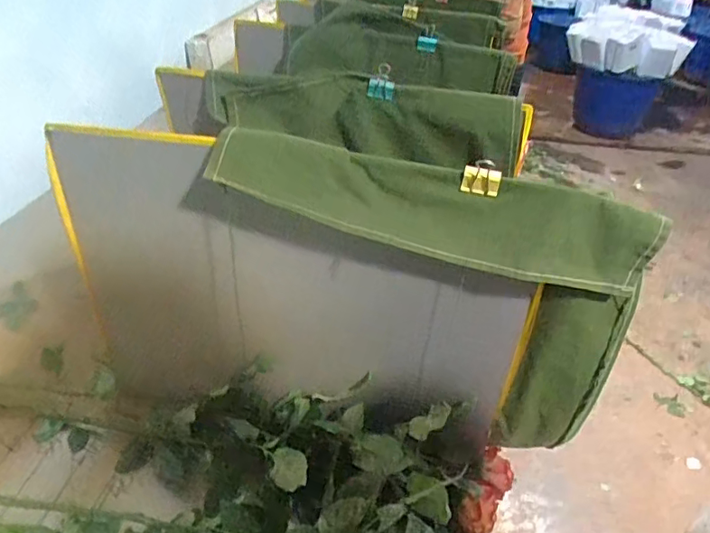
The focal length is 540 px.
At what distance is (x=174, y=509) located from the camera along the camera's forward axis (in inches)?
24.23

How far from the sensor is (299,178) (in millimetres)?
486

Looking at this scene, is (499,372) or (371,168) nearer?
(371,168)

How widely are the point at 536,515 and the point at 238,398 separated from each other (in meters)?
1.08

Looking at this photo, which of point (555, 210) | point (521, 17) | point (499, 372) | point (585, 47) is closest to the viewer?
point (555, 210)

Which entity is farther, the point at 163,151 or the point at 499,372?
the point at 499,372

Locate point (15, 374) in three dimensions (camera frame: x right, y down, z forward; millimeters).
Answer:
(-477, 152, 760)

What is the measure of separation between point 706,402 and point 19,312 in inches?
73.01

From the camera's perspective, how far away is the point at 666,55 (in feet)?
6.77

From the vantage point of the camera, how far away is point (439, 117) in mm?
681

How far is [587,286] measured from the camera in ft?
1.59

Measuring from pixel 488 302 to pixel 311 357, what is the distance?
22.1cm

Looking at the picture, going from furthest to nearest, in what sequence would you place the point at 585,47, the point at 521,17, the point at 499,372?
1. the point at 585,47
2. the point at 521,17
3. the point at 499,372

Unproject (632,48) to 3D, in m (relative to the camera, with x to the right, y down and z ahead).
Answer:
(1.109, -0.871, 2.156)

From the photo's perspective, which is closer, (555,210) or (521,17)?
(555,210)

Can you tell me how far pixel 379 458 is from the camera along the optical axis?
0.61 metres

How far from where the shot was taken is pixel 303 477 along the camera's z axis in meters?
0.55

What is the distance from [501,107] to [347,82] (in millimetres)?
184

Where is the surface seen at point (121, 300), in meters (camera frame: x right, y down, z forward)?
(-0.272, 0.039, 0.630)

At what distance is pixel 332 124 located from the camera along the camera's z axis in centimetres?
70.9

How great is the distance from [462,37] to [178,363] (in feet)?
2.82

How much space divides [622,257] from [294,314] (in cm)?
34.2

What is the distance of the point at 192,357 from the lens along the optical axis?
66.9 centimetres
